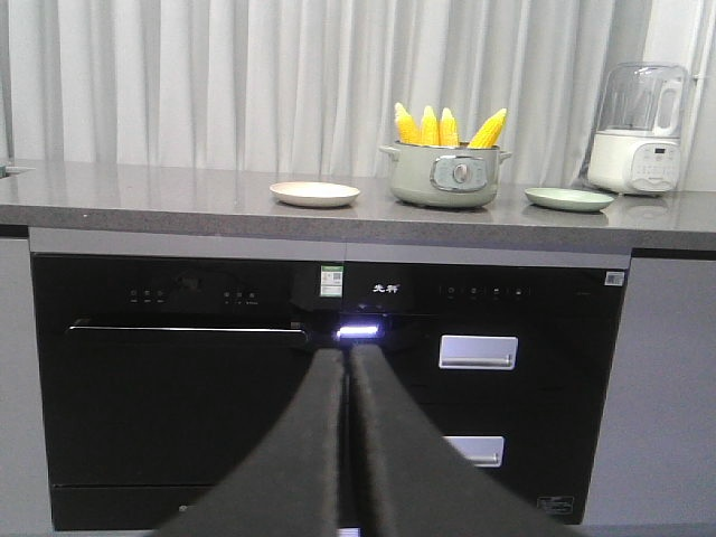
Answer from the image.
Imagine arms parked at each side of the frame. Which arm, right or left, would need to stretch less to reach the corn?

Right

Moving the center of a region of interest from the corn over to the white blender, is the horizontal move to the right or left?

Right

